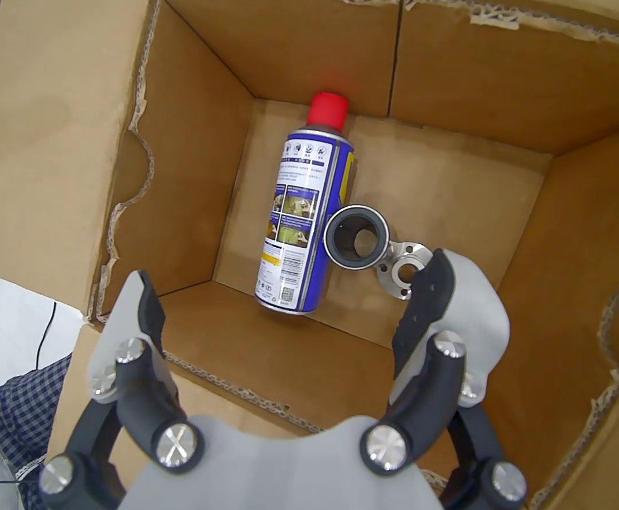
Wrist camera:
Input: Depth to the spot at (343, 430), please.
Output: 2.4 in
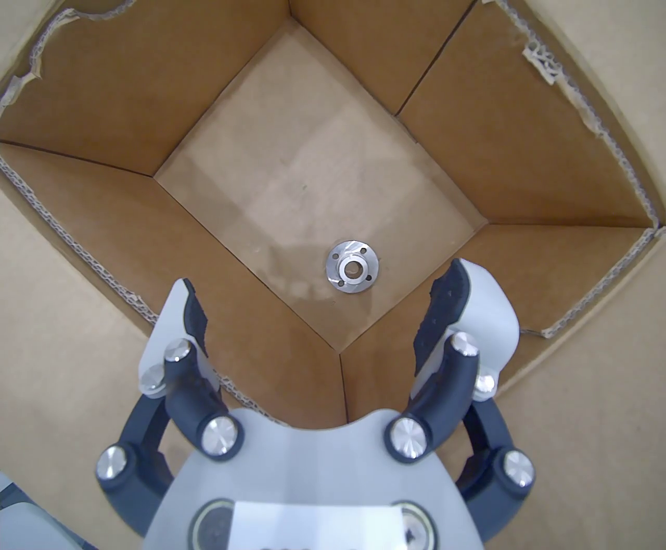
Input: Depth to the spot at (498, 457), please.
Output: 2.5 in
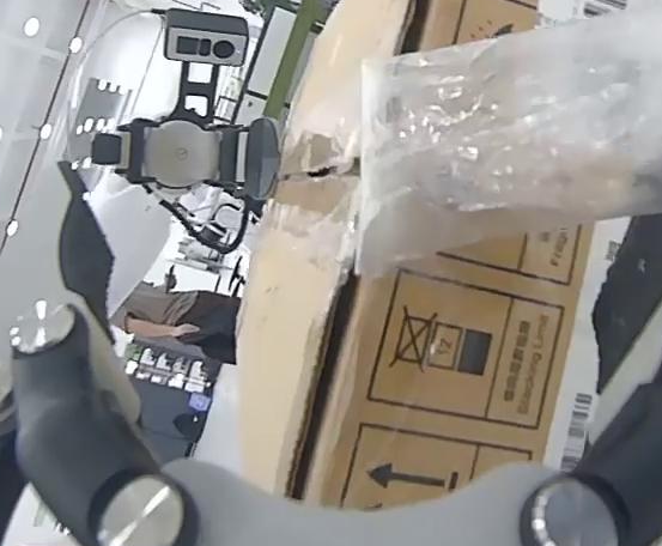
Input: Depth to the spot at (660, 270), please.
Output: 3.3 in
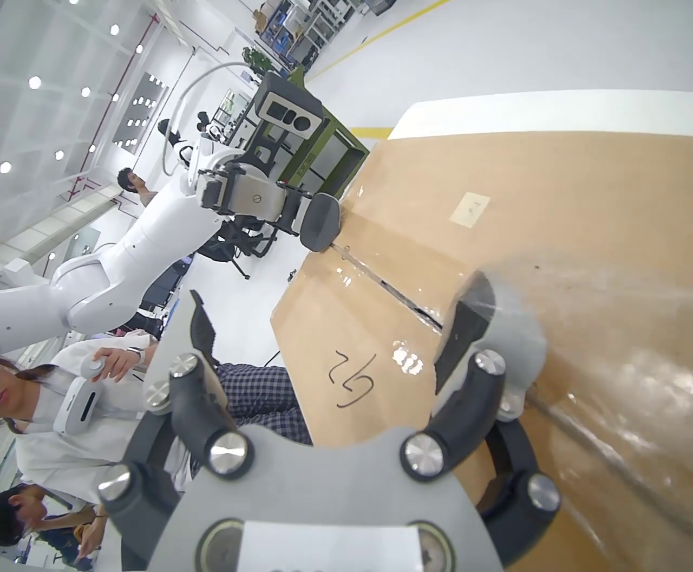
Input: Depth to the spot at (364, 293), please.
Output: 7.9 in
